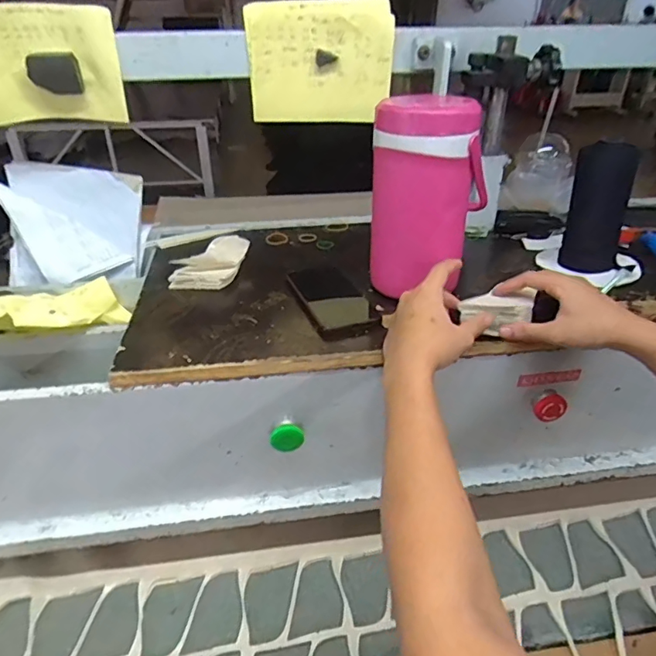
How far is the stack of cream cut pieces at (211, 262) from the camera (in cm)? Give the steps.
Edge pixels: (168, 287), (250, 244)
Real span ≈ 12.9 cm
Span in the image = sqrt((250 - 168)^2 + (287 - 244)^2) = 93 px
Focal length ≈ 520 px
Distance from the camera = focal length * real span / span in the image = 520 * 12.9 / 93 = 72.1 cm
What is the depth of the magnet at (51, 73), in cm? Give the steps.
Edge pixels: (26, 72), (81, 72)
Real span ≈ 7.6 cm
Span in the image = 81 - 26 = 55 px
Distance from the camera = focal length * real span / span in the image = 520 * 7.6 / 55 = 71.9 cm
